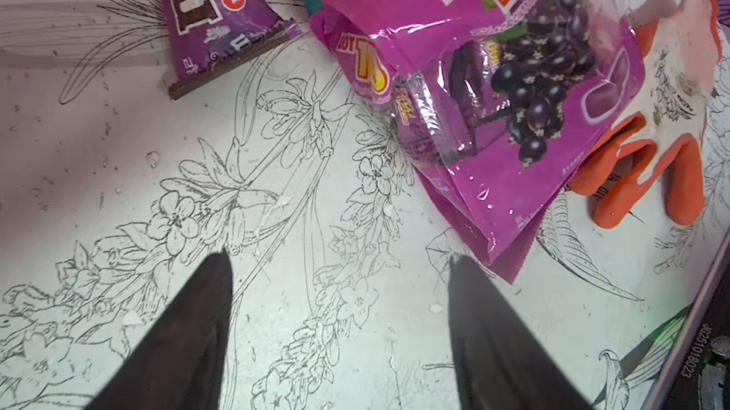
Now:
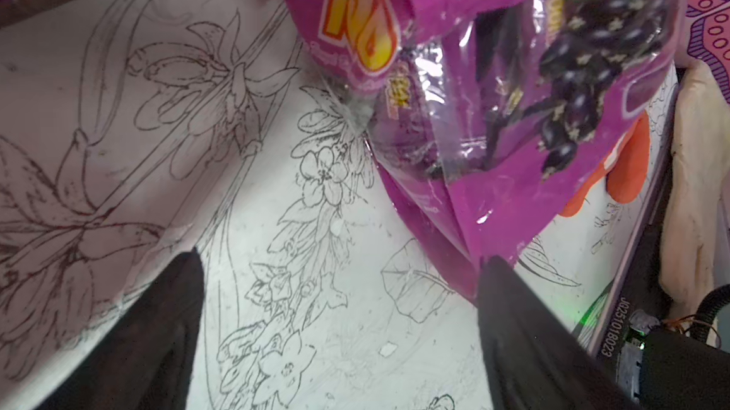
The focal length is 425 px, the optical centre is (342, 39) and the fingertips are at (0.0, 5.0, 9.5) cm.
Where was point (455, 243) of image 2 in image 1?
[468, 217]
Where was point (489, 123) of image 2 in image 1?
[470, 126]
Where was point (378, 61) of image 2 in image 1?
[379, 86]
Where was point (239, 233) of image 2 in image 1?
[321, 204]
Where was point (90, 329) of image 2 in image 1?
[244, 246]
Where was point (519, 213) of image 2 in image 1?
[513, 194]
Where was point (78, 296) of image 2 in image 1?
[237, 227]
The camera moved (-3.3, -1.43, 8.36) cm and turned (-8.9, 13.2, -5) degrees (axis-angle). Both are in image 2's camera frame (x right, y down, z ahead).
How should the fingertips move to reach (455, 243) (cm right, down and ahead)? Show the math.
In image 1: (468, 217)
Lens distortion: small
With the camera's turn undone = (468, 217) rotated by (8.9, -13.2, 5) degrees = (351, 144)
Parallax in x = 351 - 455 = -104 px
Pixels from centre = 351 - 342 = 9 px
Depth = (focal length * move right - pixels from centre * move ahead) / parallax = (425 * (-3.3) - 9 * 8.36) / (-104) = (-1402.5 - 75.24) / (-104) = -1477.74 / (-104) = 14.2 cm
Right of the camera ~ 3.8 cm
Down from the camera ~ 6.4 cm
From the fingertips = (right, down, depth) - fingertips = (3.8, 6.4, 14.2) - (0.0, 5.0, 9.5) = (3.8, 1.4, 4.7) cm
Between the fingers? no
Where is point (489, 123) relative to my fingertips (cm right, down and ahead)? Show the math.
In image 1: (470, 126)
Lens distortion: small
With the camera's turn undone = (470, 126) rotated by (8.9, -13.2, 5) degrees = (362, 63)
Parallax in x = 362 - 489 = -127 px
Pixels from centre = 362 - 342 = 20 px
Depth = (focal length * move right - pixels from centre * move ahead) / parallax = (425 * (-3.3) - 20 * 8.36) / (-127) = (-1402.5 - 167.2) / (-127) = -1569.7 / (-127) = 12.4 cm
Right of the camera ~ 4.3 cm
Down from the camera ~ 2.3 cm
From the fingertips = (right, down, depth) - fingertips = (4.3, 2.3, 12.4) - (0.0, 5.0, 9.5) = (4.3, -2.7, 2.9) cm
Between the fingers? no
